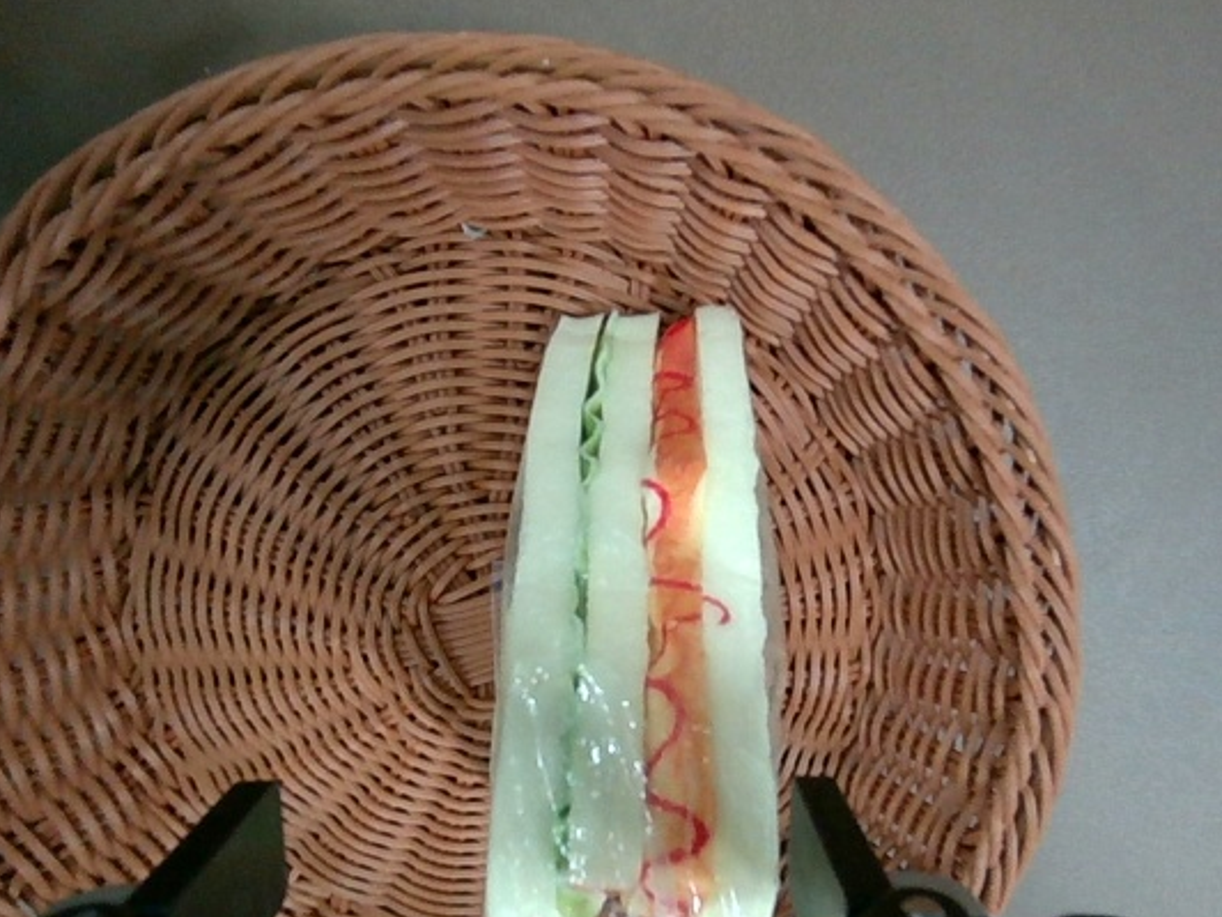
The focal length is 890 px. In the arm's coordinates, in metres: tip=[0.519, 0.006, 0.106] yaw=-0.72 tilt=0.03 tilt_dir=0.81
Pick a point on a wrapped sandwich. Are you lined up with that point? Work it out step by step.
Wrapped sandwich: at (639, 665)
Where the gripper would land: (588, 798)
Error right in the picture ~ 0.009 m
Error up in the picture ~ 0.024 m
Picture right, in the arm's axes = (cos(yaw), sin(yaw)) = (cos(-0.72), sin(-0.72)) = (0.752, -0.659)
Picture up, in the arm's axes = (-sin(yaw), cos(yaw)) = (0.659, 0.752)
Move = error right * picture right + error up * picture up = 0.009 * (0.752, -0.659) + 0.024 * (0.659, 0.752) = (0.023, 0.012) m
Goal = tip + move = (0.519, 0.006) + (0.023, 0.012) = (0.542, 0.018) m
Distance to move = sqrt(0.023**2 + 0.012**2) = 0.026 m
Lined up (within 0.02 m)? 0.026 >= 0.02, so no
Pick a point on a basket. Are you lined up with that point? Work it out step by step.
Basket: at (189, 410)
Where the gripper would land: (588, 798)
Error right in the picture ~ -0.114 m
Error up in the picture ~ 0.069 m
Picture right, in the arm's axes = (cos(yaw), sin(yaw)) = (cos(-0.72), sin(-0.72)) = (0.752, -0.659)
Picture up, in the arm's axes = (-sin(yaw), cos(yaw)) = (0.659, 0.752)
Move = error right * picture right + error up * picture up = -0.114 * (0.752, -0.659) + 0.069 * (0.659, 0.752) = (-0.040, 0.127) m
Goal = tip + move = (0.519, 0.006) + (-0.040, 0.127) = (0.479, 0.133) m
Distance to move = sqrt((-0.040)**2 + 0.127**2) = 0.133 m
Lined up (within 0.02 m)? 0.133 >= 0.02, so no
